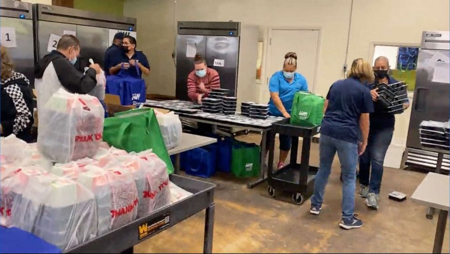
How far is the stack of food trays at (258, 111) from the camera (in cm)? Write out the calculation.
Opposite edges: (249, 111), (268, 111)
True size ≈ 18.9 cm
Apparent size = 268 - 249 = 19 px
Focal length ≈ 380 px
Distance = focal length * true size / apparent size = 380 * 18.9 / 19 = 378.0 cm
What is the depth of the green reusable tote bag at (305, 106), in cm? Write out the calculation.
Opposite edges: (307, 92), (307, 126)
True size ≈ 29.2 cm
Apparent size = 126 - 92 = 34 px
Distance = focal length * true size / apparent size = 380 * 29.2 / 34 = 326.4 cm
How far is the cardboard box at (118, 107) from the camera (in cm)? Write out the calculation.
Opposite edges: (106, 106), (135, 106)
True size ≈ 20.3 cm
Apparent size = 135 - 106 = 29 px
Distance = focal length * true size / apparent size = 380 * 20.3 / 29 = 266.0 cm
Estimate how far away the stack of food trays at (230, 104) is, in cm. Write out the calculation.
Opposite edges: (229, 96), (229, 114)
True size ≈ 18.2 cm
Apparent size = 114 - 96 = 18 px
Distance = focal length * true size / apparent size = 380 * 18.2 / 18 = 384.2 cm
